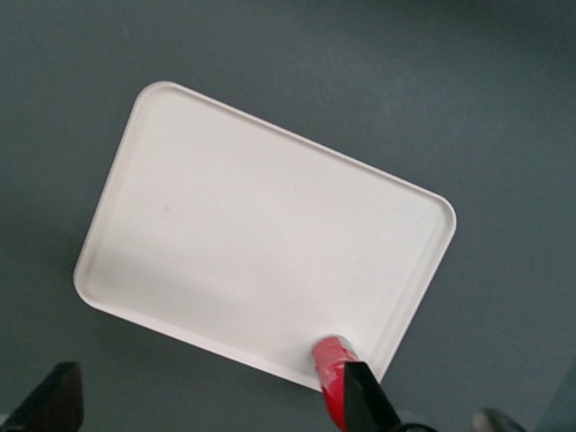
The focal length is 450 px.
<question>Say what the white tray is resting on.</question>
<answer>The white tray is on a dark grey surface.</answer>
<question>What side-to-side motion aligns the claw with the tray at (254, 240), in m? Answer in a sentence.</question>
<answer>Measured left/right from the fingertips, the tray at (254, 240) sits 0.03m to the right.</answer>
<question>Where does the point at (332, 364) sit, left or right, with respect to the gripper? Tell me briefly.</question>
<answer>The point at (332, 364) is positioned to the gripper's right.</answer>
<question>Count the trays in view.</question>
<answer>One tray</answer>
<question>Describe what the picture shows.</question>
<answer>A white rectangular tray with rounded corners lies on a dark grey surface, with a red object at its lower edge beside a black gripper finger.</answer>
